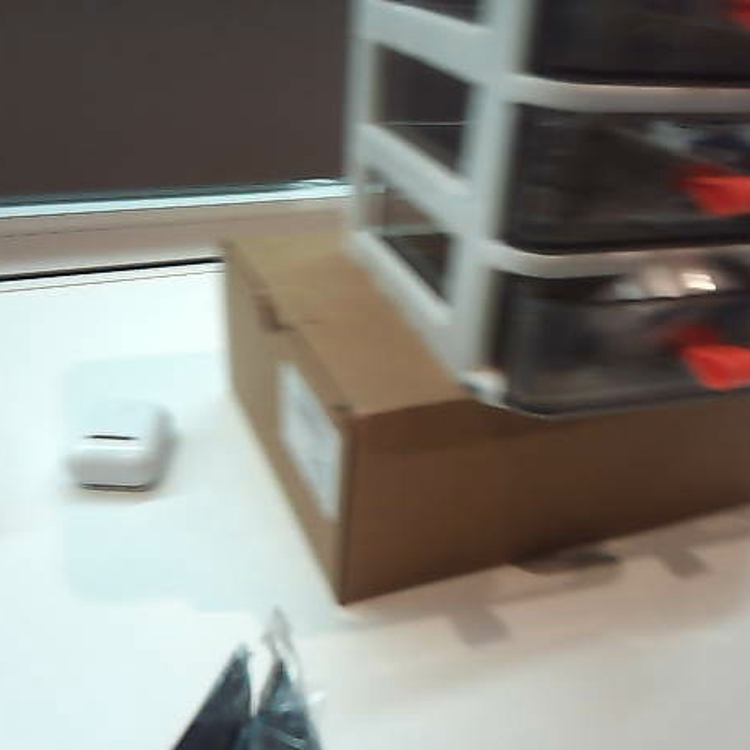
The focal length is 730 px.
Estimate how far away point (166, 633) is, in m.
0.28
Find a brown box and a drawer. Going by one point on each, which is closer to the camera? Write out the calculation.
Brown box: at (416, 482), depth ≈ 27.3 cm
Drawer: at (599, 179), depth ≈ 23.0 cm
Compare the depths: 23.0 < 27.3
Answer: drawer
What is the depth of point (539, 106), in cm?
21.3
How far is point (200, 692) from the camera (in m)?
0.26
